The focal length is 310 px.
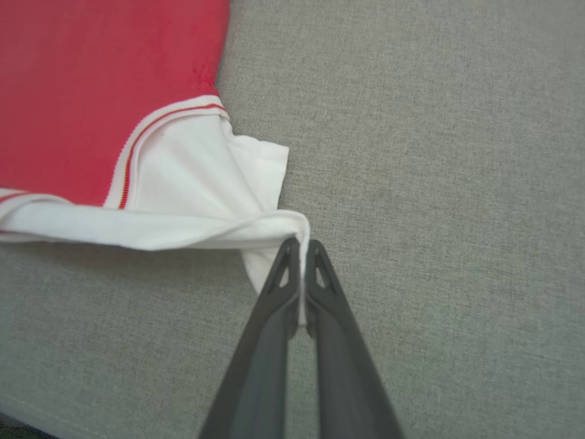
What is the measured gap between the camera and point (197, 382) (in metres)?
0.146

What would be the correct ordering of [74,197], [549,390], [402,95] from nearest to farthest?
1. [549,390]
2. [74,197]
3. [402,95]

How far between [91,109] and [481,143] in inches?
9.65

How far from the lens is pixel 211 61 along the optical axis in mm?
202

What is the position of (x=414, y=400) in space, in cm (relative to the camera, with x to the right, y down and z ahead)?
(5.7, 8.5, 14.0)

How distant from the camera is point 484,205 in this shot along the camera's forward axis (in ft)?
0.560

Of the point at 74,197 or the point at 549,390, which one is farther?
the point at 74,197

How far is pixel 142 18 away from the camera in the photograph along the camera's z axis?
0.215m

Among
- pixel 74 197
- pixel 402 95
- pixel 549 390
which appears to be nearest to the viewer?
pixel 549 390

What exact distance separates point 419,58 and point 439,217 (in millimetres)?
118

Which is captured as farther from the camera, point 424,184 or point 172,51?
point 172,51

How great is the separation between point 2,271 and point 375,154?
231mm

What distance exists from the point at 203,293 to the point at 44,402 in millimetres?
99

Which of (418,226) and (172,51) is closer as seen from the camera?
(418,226)

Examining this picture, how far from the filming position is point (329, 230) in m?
0.168

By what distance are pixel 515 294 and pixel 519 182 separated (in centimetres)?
6.6

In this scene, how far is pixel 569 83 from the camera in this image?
20.4 cm

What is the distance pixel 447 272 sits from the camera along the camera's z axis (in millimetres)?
159

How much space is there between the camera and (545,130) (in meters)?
0.188

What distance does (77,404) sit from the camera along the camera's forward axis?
14.7 centimetres

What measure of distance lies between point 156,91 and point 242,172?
8.9cm

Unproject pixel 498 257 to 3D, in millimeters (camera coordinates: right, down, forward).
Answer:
(110, 20, 161)

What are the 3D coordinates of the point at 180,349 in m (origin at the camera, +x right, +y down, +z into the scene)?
(-0.056, 0.065, 0.152)
